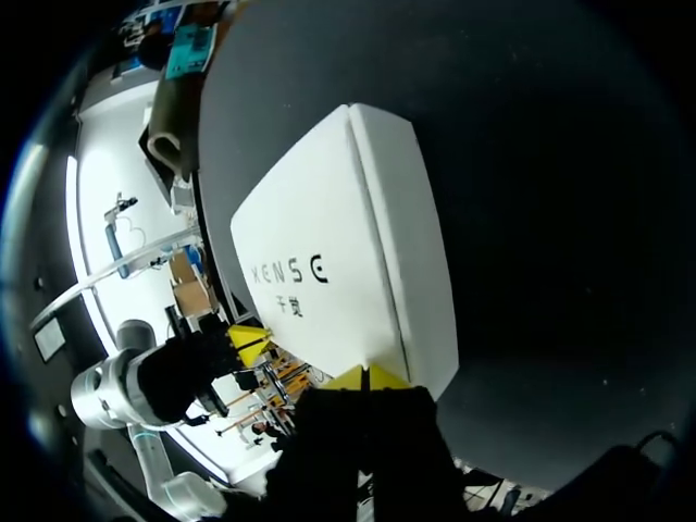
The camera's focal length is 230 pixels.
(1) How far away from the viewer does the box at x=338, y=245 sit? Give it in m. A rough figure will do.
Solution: 0.09
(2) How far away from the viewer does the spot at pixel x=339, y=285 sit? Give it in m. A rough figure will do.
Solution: 0.10
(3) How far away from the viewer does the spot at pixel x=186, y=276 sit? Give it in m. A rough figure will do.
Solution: 1.38
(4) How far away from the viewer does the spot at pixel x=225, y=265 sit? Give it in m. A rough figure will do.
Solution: 0.54
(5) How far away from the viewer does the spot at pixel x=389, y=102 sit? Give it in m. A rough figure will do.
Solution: 0.09
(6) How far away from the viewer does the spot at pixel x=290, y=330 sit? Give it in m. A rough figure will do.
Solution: 0.17
